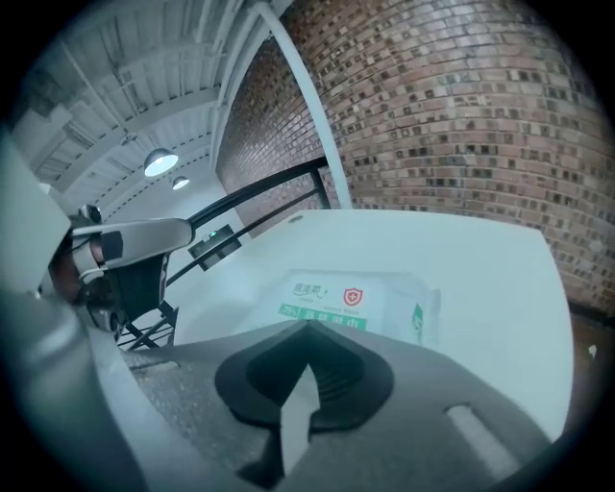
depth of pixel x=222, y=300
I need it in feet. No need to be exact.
1 ft
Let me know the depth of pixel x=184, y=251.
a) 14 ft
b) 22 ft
a) 14 ft
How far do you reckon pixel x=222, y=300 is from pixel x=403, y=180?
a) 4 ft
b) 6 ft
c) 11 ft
a) 4 ft
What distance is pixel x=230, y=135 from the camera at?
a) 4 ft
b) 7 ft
b) 7 ft
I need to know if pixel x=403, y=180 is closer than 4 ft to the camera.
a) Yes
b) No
a) Yes
